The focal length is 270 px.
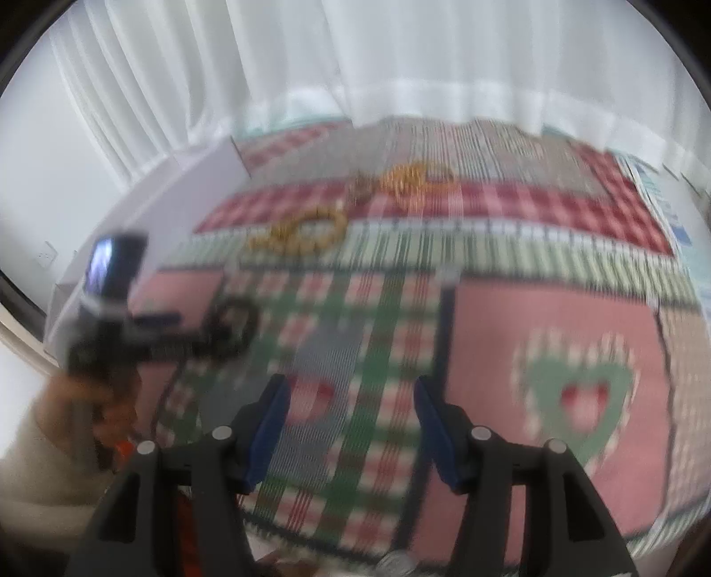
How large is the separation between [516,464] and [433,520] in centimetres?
11.4

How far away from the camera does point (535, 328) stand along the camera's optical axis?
18.3cm

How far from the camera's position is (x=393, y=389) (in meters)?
0.19

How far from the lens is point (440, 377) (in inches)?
7.29

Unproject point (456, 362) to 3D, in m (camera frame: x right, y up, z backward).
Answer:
(0.078, -0.041, -0.188)

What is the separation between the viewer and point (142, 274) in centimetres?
35.0

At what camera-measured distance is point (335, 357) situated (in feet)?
0.71

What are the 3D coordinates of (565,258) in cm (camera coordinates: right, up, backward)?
(21.6, 4.9, -20.8)

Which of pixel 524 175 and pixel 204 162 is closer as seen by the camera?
pixel 524 175

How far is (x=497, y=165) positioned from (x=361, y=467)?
0.40 meters

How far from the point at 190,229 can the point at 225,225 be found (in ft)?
0.28

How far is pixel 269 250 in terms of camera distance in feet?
1.02

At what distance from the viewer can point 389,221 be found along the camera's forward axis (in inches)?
11.38

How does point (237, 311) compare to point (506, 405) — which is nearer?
point (506, 405)

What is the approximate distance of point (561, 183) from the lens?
0.27 m

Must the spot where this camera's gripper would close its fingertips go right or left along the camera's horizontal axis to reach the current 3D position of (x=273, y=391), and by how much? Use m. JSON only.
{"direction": "left", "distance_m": 0.032}

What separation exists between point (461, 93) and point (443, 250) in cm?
36.6

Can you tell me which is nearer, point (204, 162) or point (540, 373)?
point (540, 373)

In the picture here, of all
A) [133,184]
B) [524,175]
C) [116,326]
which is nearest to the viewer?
[116,326]

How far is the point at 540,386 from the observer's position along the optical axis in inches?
6.22

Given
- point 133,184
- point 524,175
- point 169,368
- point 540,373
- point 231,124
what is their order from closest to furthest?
point 540,373 < point 169,368 < point 524,175 < point 231,124 < point 133,184

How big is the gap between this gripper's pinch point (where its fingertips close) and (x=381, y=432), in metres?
0.07

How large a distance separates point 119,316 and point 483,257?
310 mm

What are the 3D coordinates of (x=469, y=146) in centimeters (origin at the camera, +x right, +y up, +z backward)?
(19.1, 25.9, -35.4)

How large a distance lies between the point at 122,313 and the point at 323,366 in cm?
16.5

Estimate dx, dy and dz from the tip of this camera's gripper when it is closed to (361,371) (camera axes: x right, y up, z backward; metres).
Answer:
(0.007, -0.013, -0.075)

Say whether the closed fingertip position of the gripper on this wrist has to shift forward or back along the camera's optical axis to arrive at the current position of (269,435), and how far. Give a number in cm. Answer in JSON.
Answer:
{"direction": "back", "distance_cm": 4.3}
